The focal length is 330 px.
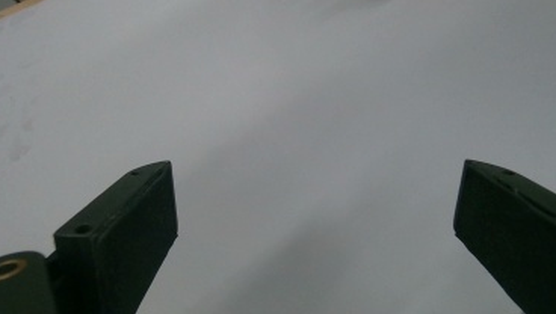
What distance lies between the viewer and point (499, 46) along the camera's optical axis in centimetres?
19.5

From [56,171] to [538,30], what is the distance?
0.299 metres

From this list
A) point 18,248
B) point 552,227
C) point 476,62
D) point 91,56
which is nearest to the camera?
point 552,227

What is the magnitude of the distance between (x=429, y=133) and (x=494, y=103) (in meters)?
0.041

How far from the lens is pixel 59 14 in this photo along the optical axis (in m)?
0.289

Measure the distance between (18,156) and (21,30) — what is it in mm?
149

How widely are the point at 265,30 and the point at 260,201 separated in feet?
0.439

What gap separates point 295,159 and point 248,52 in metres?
0.094

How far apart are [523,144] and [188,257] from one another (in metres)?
0.169

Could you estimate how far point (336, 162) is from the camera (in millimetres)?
167

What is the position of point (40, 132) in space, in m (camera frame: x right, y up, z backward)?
(-0.153, 0.016, -0.210)

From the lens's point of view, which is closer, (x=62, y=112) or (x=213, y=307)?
(x=213, y=307)

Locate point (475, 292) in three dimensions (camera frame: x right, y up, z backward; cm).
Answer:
(7.7, -5.3, -12.6)

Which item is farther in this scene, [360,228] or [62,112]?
[62,112]

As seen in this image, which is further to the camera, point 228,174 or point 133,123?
point 133,123

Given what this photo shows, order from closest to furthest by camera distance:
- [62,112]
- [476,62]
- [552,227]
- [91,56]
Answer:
[552,227] < [476,62] < [62,112] < [91,56]

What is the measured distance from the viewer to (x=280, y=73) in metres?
0.208

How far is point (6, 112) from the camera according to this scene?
0.226 m

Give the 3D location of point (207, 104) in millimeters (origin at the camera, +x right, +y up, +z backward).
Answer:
(-43, 32, -202)

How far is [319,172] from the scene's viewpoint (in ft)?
0.542

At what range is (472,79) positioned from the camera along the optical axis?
184 millimetres

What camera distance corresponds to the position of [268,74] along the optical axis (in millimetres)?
209

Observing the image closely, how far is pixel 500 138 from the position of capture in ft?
0.528
